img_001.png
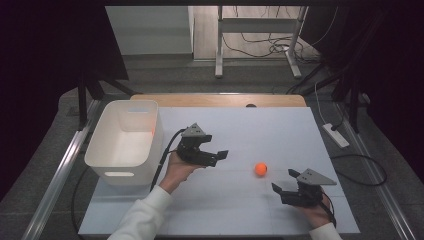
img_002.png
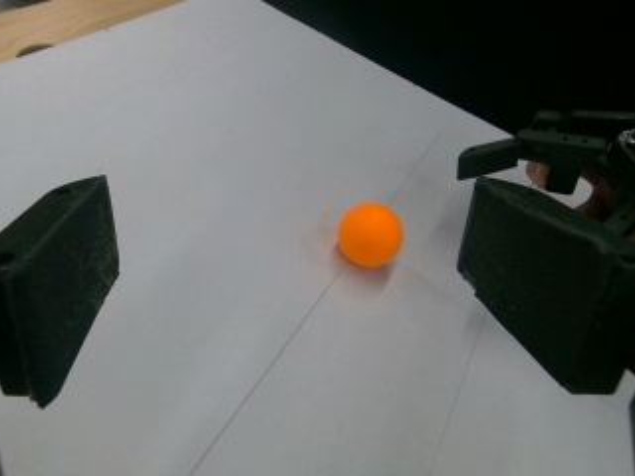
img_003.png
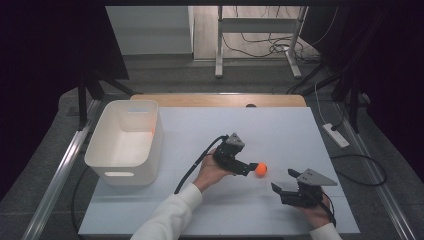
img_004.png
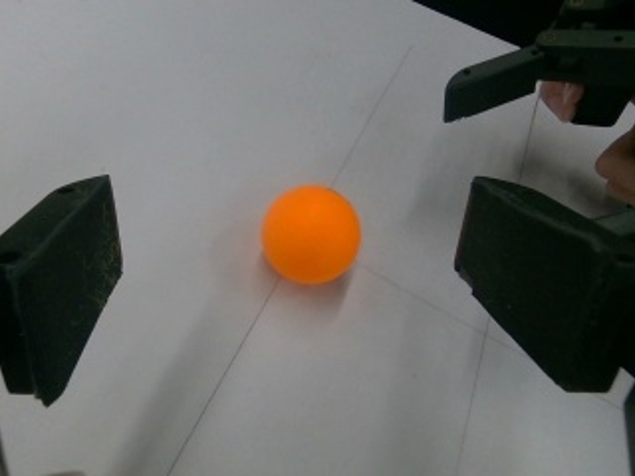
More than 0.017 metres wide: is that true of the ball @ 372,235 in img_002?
Yep.
